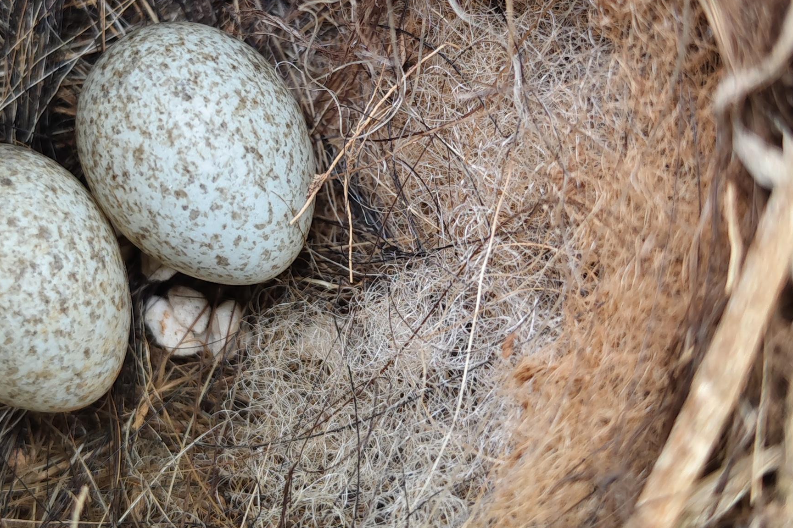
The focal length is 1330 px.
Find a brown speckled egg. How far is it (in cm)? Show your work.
Location: (198, 153)
Endpoints: (123, 37), (276, 275)
Size in the image = sqrt((276 - 123)^2 + (275 - 37)^2) = 283 px
Real size ≈ 2.2 cm
Distance from the camera = focal length * real size / size in the image = 1330 * 2.2 / 283 = 10.3 cm
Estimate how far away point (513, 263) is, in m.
0.109
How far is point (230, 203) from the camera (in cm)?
10.3
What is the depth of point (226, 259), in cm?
10.6
